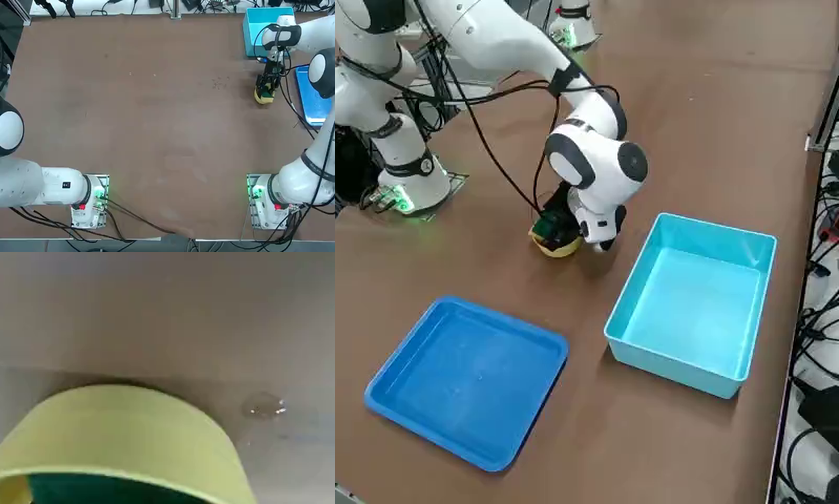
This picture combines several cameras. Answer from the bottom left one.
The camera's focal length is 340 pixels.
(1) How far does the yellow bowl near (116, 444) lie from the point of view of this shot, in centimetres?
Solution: It's 9.2 cm away.
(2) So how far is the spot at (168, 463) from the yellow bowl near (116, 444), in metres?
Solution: I'd say 0.015 m.
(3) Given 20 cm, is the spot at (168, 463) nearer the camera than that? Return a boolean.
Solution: True
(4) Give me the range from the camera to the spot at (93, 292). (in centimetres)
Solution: Depth: 10.1 cm.
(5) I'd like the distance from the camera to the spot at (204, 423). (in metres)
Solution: It's 0.123 m away.
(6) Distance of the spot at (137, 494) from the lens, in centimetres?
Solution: It's roughly 11.2 cm from the lens.
